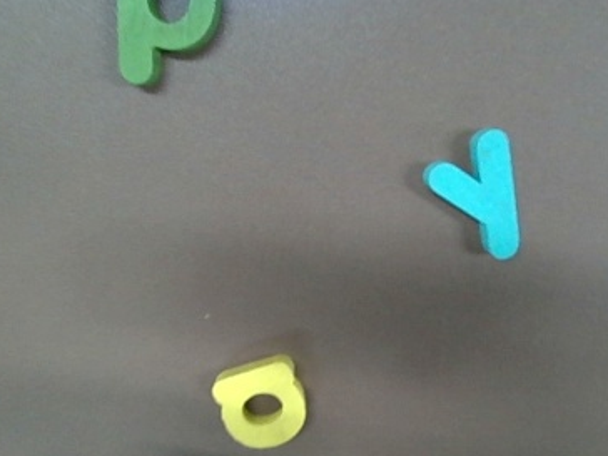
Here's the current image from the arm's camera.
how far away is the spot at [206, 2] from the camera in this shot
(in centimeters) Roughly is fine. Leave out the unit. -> 17
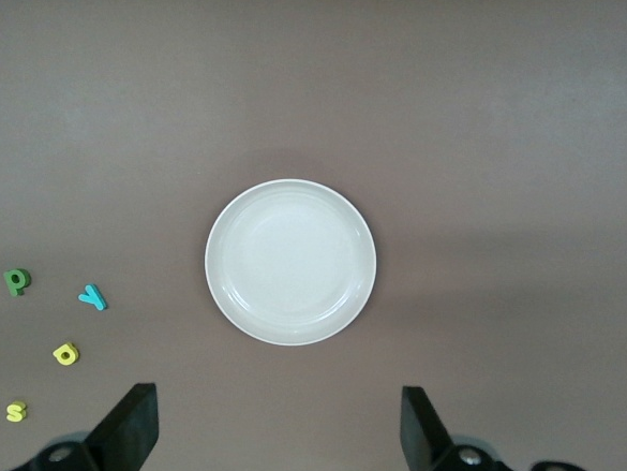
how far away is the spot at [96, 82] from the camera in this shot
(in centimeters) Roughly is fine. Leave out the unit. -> 47
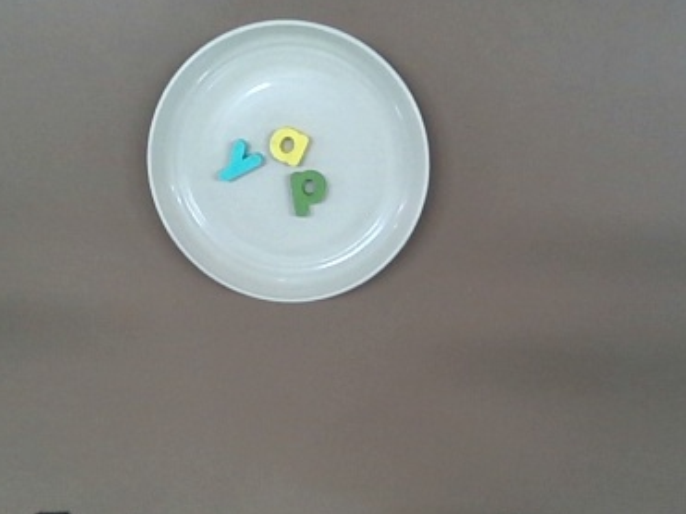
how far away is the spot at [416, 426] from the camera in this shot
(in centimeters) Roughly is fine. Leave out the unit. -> 58
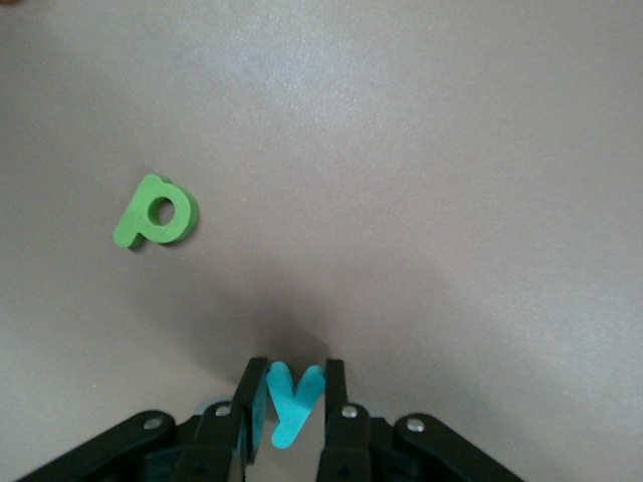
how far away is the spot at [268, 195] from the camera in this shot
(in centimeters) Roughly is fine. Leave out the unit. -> 16
